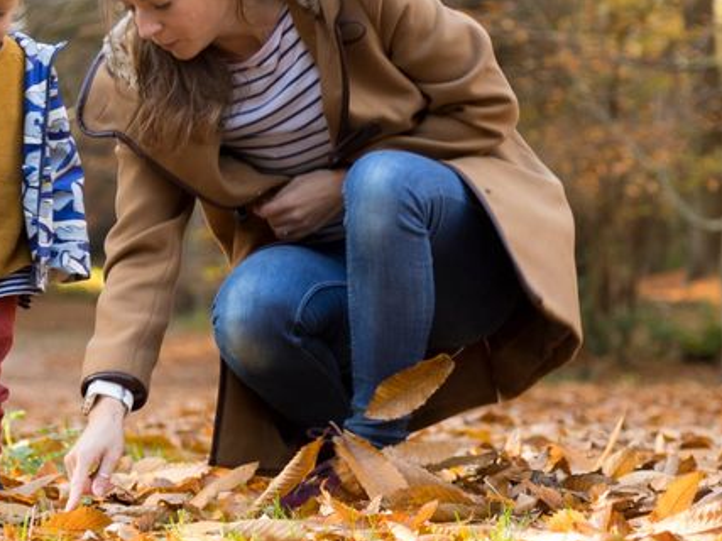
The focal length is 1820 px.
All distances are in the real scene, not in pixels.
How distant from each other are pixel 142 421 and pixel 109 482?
14.4ft

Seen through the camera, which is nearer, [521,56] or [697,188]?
[521,56]

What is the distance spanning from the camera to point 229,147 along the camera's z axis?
4.02 m

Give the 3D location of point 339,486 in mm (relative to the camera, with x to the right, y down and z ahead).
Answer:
(-46, 442, 3746)

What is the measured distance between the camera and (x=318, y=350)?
3.99 m

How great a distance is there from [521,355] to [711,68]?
1027cm

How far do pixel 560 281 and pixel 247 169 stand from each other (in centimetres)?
73

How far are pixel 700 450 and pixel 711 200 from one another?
19134 millimetres

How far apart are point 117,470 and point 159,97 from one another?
3.66ft

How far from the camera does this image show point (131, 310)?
3806mm

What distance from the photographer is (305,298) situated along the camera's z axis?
12.8 feet

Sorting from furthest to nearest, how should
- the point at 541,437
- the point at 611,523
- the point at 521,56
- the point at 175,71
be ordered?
the point at 521,56 → the point at 541,437 → the point at 175,71 → the point at 611,523

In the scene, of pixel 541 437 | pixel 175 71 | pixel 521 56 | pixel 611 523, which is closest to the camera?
pixel 611 523

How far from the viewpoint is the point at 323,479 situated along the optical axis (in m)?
3.77

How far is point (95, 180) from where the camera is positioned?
93.7 ft

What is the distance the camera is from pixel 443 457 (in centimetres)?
399

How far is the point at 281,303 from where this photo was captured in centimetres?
387

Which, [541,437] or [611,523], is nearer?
[611,523]

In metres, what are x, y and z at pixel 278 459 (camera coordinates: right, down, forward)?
(-0.19, 0.43, 4.20)

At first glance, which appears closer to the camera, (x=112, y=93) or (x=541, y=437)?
(x=112, y=93)

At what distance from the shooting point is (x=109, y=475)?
11.7 feet

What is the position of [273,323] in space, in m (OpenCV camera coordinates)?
(-0.19, 0.11, 3.88)

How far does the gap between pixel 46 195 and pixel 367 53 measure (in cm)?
101
